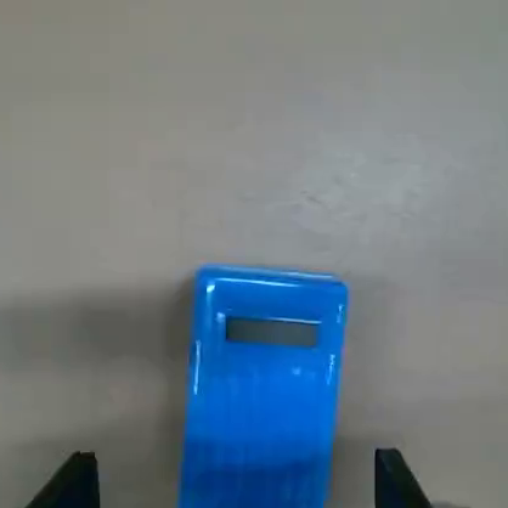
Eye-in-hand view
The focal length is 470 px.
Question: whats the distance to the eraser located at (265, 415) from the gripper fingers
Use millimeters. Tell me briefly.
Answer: The eraser located at (265, 415) is located 15 mm from the end effector's fingertips.

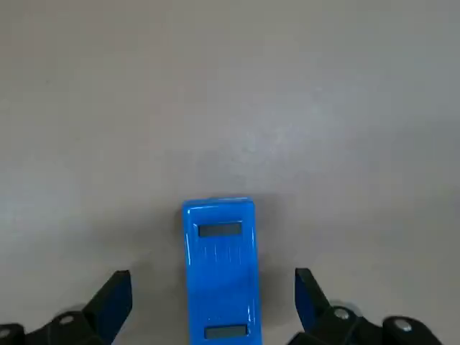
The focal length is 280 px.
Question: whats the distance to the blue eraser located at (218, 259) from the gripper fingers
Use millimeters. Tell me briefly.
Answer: The blue eraser located at (218, 259) is located 38 mm from the end effector's fingertips.

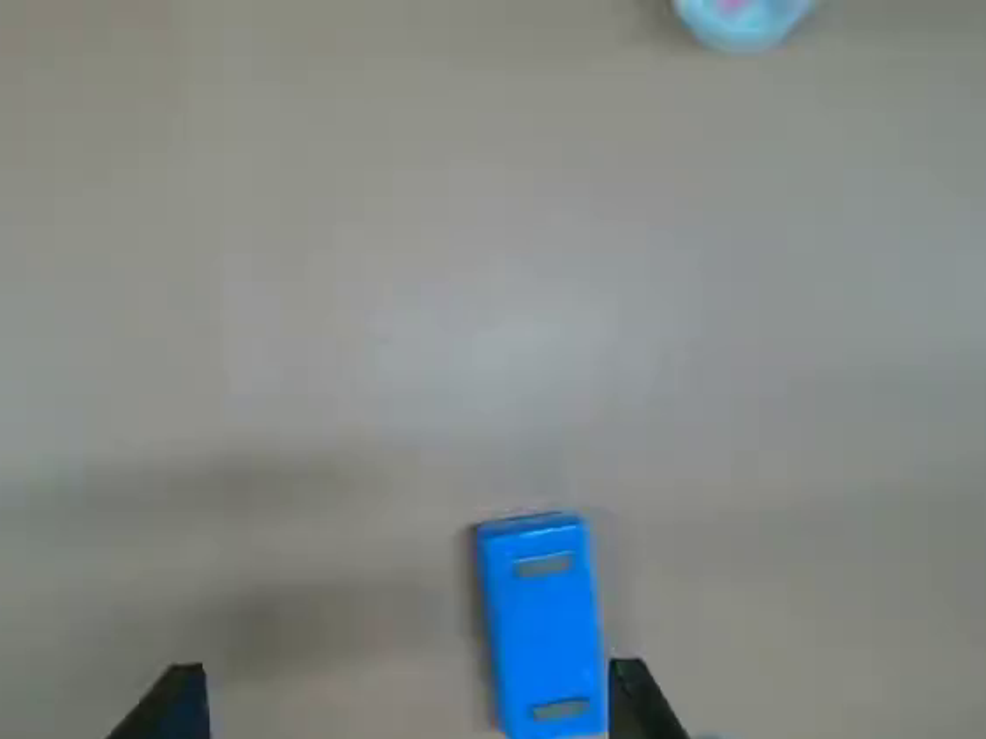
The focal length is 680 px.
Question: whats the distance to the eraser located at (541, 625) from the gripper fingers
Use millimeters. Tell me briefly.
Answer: The eraser located at (541, 625) is located 196 mm from the end effector's fingertips.

